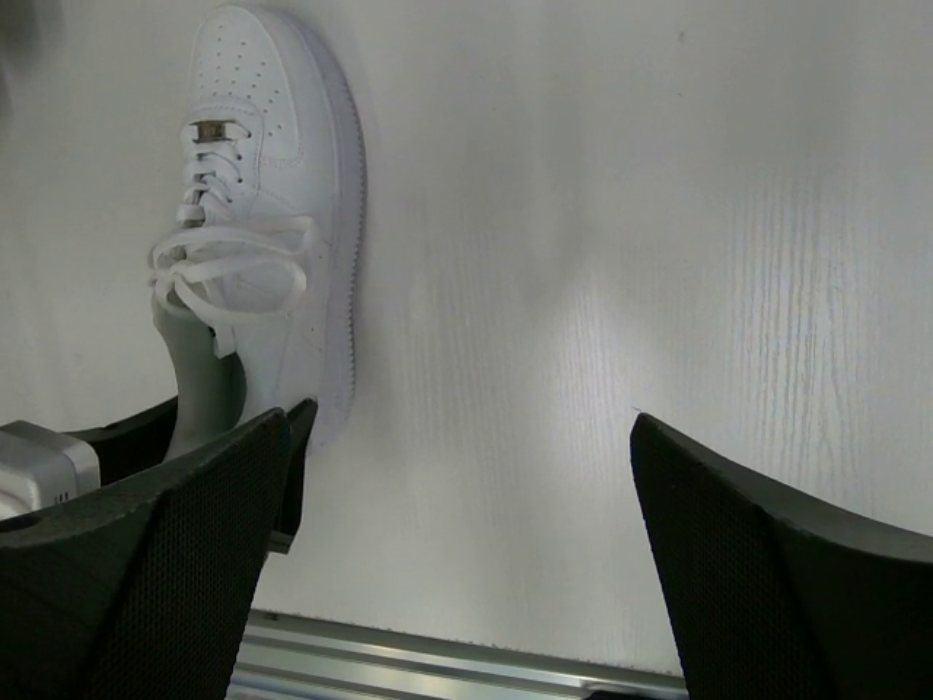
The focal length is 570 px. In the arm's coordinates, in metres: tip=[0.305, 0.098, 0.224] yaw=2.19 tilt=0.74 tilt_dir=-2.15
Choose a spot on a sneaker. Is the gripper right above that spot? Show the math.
Sneaker: pixel (257, 263)
Where the gripper would land: (572, 315)
Error right in the picture ≈ -0.151 m
Error up in the picture ≈ 0.033 m
Picture right, in the arm's axes = (cos(yaw), sin(yaw)) = (cos(2.19), sin(2.19)) = (-0.580, 0.814)
Picture up, in the arm's axes = (-sin(yaw), cos(yaw)) = (-0.814, -0.580)
Move = error right * picture right + error up * picture up = -0.151 * (-0.580, 0.814) + 0.033 * (-0.814, -0.580) = (0.061, -0.142) m
Goal = tip + move = (0.305, 0.098) + (0.061, -0.142) = (0.366, -0.044) m
Distance to move = sqrt(0.061^2 + (-0.142)^2) = 0.155 m
Lined up (within 0.02 m)? 0.155 >= 0.02, so no
